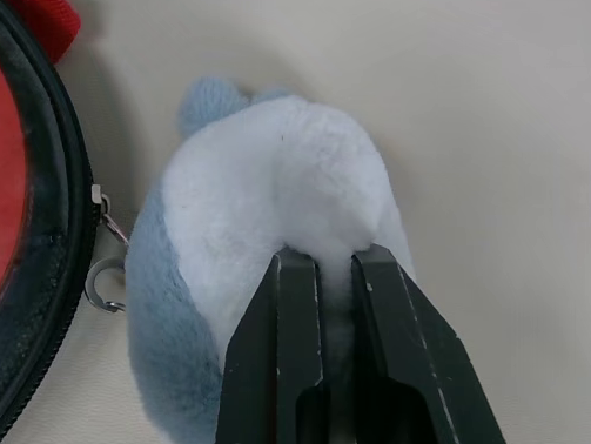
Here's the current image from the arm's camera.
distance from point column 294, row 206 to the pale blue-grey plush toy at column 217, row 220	1.7 centimetres
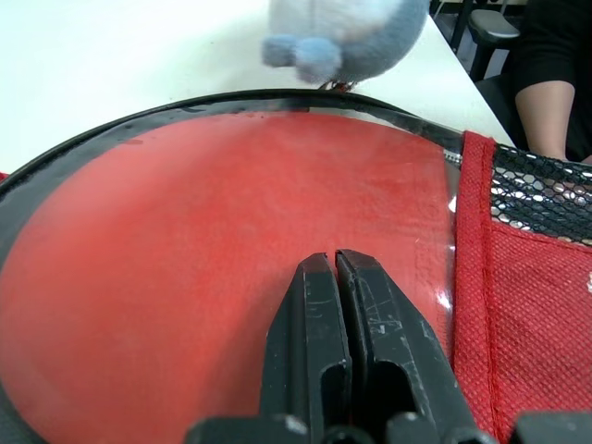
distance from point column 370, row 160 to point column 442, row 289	6.1 centimetres
